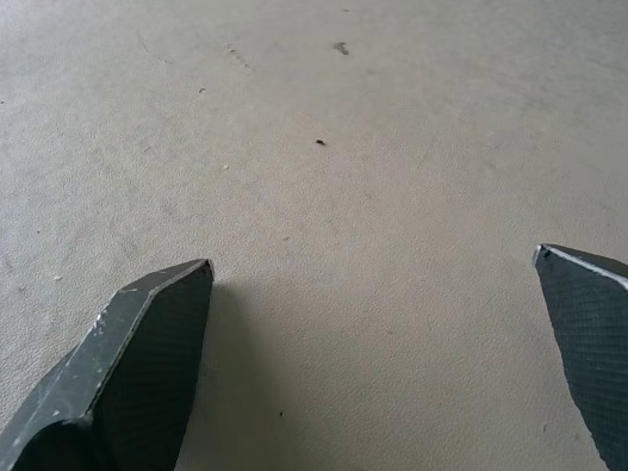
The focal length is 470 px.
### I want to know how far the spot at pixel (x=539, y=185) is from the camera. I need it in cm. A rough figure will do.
approximately 13 cm

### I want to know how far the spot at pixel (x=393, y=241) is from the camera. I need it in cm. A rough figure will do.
approximately 12 cm

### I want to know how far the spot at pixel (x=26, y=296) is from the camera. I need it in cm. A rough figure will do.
approximately 10 cm

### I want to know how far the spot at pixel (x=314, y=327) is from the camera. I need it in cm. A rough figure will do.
approximately 10 cm

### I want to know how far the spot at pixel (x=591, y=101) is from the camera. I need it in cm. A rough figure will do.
approximately 16 cm

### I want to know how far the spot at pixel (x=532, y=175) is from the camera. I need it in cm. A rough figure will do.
approximately 13 cm

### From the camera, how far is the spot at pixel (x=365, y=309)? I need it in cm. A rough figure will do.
approximately 10 cm

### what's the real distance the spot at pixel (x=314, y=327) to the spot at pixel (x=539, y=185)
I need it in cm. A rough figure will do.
approximately 8 cm

